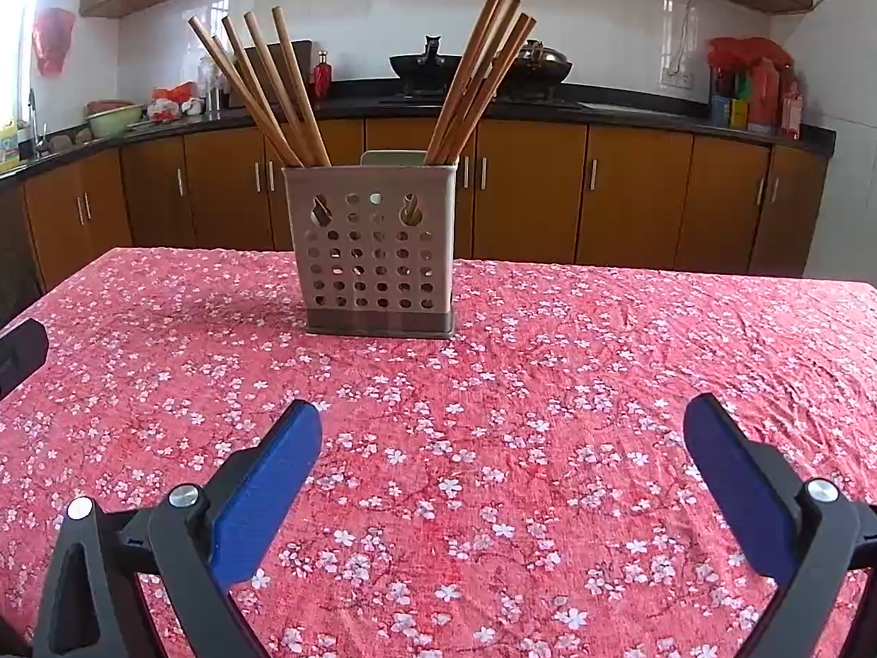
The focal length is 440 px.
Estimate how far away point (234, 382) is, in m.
0.276
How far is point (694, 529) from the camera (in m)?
0.193
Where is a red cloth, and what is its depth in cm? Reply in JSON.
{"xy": [502, 548], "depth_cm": 18.6}
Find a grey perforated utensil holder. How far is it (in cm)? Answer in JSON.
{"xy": [372, 229], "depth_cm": 31.7}
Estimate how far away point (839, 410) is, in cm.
27.5
